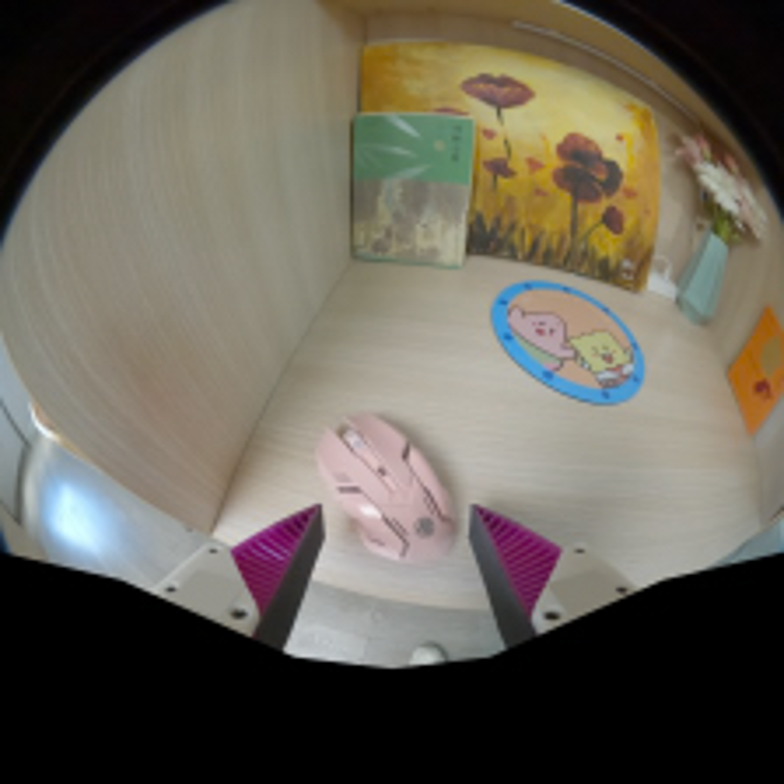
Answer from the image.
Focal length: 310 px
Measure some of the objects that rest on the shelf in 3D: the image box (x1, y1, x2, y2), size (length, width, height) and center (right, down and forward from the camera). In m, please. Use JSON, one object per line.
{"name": "pink computer mouse", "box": [315, 413, 455, 564], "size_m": [0.112, 0.061, 0.041], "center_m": [-0.005, 0.067, 0.199]}

